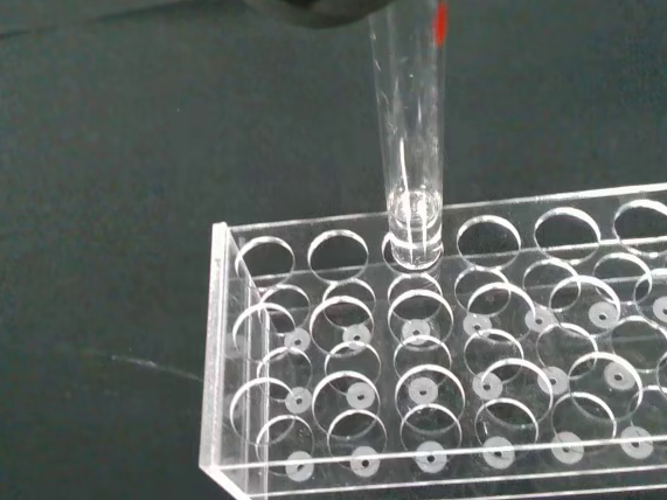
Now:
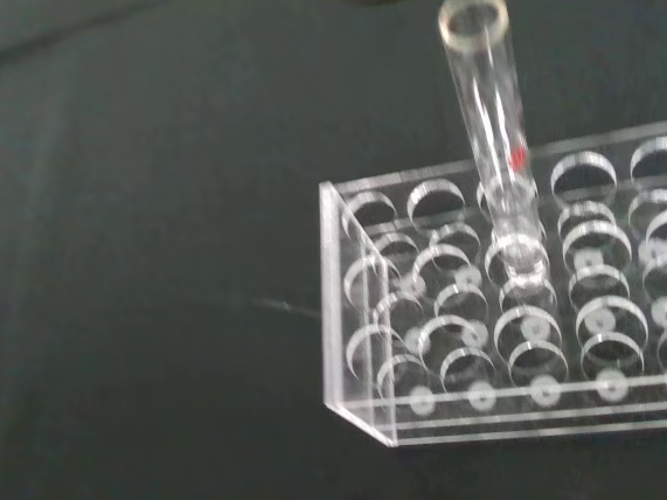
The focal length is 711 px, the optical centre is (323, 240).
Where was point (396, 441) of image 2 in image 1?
out of view
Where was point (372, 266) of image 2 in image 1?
[257, 317]
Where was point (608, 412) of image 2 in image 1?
[492, 481]
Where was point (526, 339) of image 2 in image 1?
[413, 400]
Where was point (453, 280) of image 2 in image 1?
[341, 337]
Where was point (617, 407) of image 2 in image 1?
[503, 476]
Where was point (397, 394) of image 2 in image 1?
[273, 458]
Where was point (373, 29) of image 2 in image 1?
[269, 76]
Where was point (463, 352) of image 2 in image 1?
[350, 411]
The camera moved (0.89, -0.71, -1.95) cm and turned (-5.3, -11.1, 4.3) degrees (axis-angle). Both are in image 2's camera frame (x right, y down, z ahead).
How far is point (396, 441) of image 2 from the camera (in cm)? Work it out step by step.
In image 1: out of view, so can't triangulate
Estimated depth ≈ 28.6 cm
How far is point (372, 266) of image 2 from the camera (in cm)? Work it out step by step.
In image 1: (257, 317)
Lens distortion: small
Corrected for the turn = (257, 317) rotated by (5.3, 11.1, -4.3) degrees = (399, 250)
Disparity in x = 399 - 372 = 27 px
Pixels from centre = 399 - 323 = 76 px
Depth = (focal length · move right - pixels from centre · move ahead) / disparity = (711 · 0.89 - 76 · (-1.95)) / 27 = (632.79 - (-148.2)) / 27 = 780.99 / 27 = 28.9 cm
